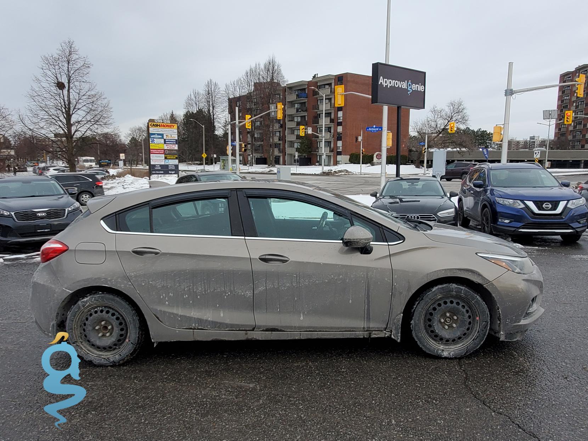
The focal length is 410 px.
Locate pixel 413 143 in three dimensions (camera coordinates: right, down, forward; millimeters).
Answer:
(20287, -12945, 68688)

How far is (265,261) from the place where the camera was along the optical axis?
132 inches

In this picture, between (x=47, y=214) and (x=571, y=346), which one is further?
(x=47, y=214)

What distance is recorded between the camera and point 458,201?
12.6 metres

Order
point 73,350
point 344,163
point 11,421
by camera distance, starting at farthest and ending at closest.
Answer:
point 344,163, point 73,350, point 11,421

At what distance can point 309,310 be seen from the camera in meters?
3.41

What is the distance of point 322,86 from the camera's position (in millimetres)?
77812

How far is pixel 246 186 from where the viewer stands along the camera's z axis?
142 inches

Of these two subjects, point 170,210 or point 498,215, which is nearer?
point 170,210

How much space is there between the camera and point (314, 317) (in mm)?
3416

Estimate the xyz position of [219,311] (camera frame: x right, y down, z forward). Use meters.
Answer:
(-0.63, 0.77, 3.42)

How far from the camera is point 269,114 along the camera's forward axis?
79.9m

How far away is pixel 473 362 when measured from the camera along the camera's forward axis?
3479mm

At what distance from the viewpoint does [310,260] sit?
3.36 metres

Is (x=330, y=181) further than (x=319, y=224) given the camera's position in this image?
Yes

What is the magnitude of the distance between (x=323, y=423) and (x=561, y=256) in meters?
6.99

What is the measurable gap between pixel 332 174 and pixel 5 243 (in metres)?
46.5

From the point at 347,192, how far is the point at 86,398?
73.0ft

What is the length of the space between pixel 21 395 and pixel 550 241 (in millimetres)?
10298

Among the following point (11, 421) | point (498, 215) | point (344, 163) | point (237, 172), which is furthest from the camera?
point (344, 163)

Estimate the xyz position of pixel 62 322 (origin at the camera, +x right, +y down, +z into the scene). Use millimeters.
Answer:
(-1993, 880, 3490)

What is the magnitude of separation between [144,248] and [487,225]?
821 cm

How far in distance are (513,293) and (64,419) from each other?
3565mm
